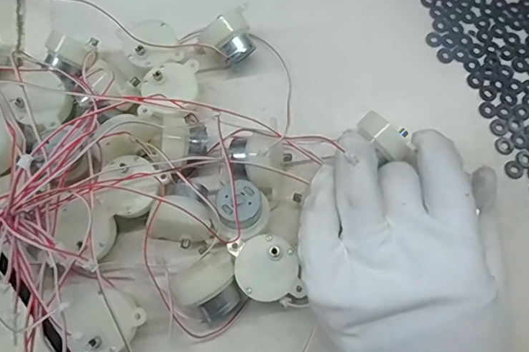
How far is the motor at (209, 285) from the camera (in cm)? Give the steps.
Opposite edges: (174, 298), (233, 261)
True size ≈ 3.7 cm
Apparent size = √((233 - 174)² + (298 - 261)²) = 70 px
Focal length ≈ 460 px
Distance from the camera = focal length × true size / apparent size = 460 × 3.7 / 70 = 24.3 cm
